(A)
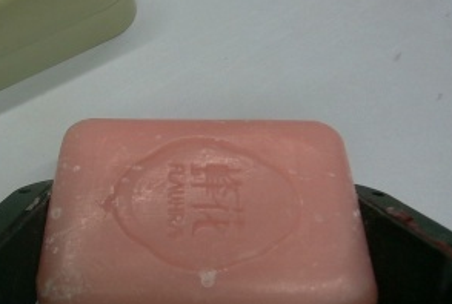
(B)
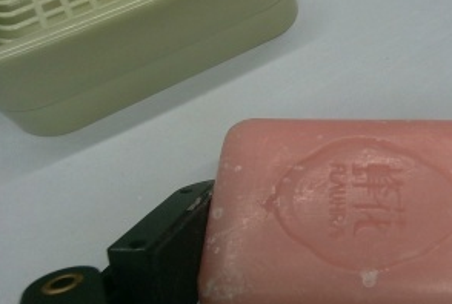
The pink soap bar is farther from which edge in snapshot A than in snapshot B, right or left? Right
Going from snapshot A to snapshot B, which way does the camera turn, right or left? Left
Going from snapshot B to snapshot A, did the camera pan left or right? Right
